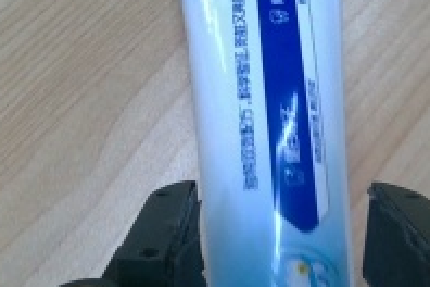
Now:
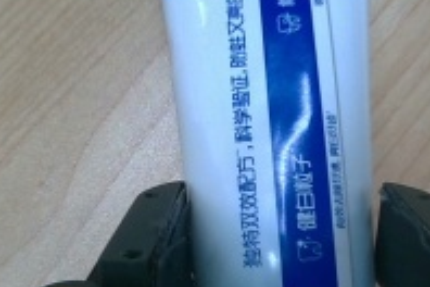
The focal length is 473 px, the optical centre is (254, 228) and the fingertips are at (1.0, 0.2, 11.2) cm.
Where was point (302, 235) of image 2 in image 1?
[289, 166]
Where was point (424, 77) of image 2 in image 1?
[389, 68]
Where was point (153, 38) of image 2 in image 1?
[173, 36]
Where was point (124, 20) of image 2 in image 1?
[151, 23]
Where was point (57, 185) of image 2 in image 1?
[89, 151]
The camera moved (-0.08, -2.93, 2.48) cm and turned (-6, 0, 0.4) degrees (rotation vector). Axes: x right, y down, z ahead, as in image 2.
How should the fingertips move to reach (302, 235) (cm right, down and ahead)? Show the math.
In image 1: (289, 166)
Lens distortion: small
Without the rotation = (289, 166) rotated by (6, 0, -0.4) degrees = (289, 114)
Disparity in y = 114 - 235 = -121 px
Pixels from centre = 114 - 228 = -114 px
Depth = (focal length × move down - pixels from centre × move ahead) / disparity = (473 × (-2.93) - (-114) × 2.48) / (-121) = (-1385.89 - (-282.72)) / (-121) = -1103.17 / (-121) = 9.1 cm
Right of the camera = (x - centre x) × depth / focal length = (302 - 254) × 9.1 / 473 = 0.9 cm
Down from the camera = (y - centre y) × depth / focal length = (235 - 228) × 9.1 / 473 = 0.1 cm
From the fingertips = (right, down, depth) - fingertips = (0.9, 0.1, 9.1) - (1.0, 0.2, 11.2) = (-0.1, -0.1, -2.1) cm
Would closing now pinch that exact spot? yes
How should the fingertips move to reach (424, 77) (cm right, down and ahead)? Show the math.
In image 1: (389, 68)
Lens distortion: small
Without the rotation = (389, 68) rotated by (6, 0, -0.4) degrees = (393, 10)
Disparity in y = 10 - 77 = -67 px
Pixels from centre = 10 - 228 = -218 px
Depth = (focal length × move down - pixels from centre × move ahead) / disparity = (473 × (-2.93) - (-218) × 2.48) / (-67) = (-1385.89 - (-540.64)) / (-67) = -845.25 / (-67) = 12.6 cm
Right of the camera = (x - centre x) × depth / focal length = (424 - 254) × 12.6 / 473 = 4.5 cm
Down from the camera = (y - centre y) × depth / focal length = (77 - 228) × 12.6 / 473 = -4.0 cm
From the fingertips = (right, down, depth) - fingertips = (4.5, -4.0, 12.6) - (1.0, 0.2, 11.2) = (3.5, -4.2, 1.4) cm
Would closing now pinch that exact spot? no
